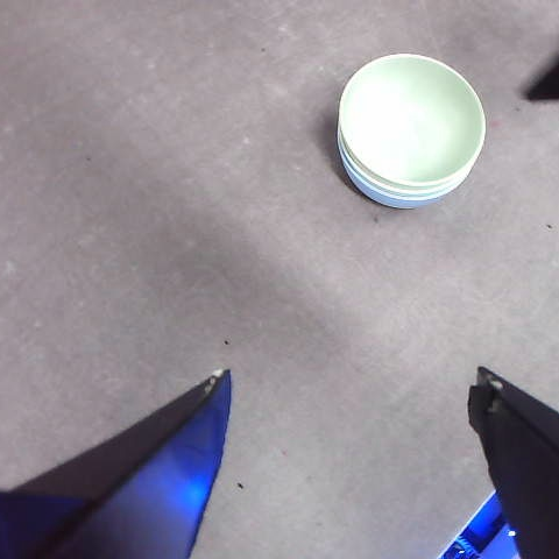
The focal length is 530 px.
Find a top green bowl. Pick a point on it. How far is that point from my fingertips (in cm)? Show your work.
Where the fingertips would meet: pixel (351, 386), depth ≈ 13.3 cm
Top green bowl: pixel (411, 122), depth ≈ 58.8 cm
Forward = object depth − fingertip depth = 58.8 − 13.3 = 45.5 cm
Right of the fingertips ≈ 6.6 cm
Down from the fingertips ≈ -20.2 cm
Total distance = √(forward² + right² + down²) = √(45.5² + 6.6² + (-20.2)²) = 50.2 cm
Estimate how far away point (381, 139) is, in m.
0.58
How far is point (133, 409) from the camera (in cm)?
45.5
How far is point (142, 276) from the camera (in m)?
0.50
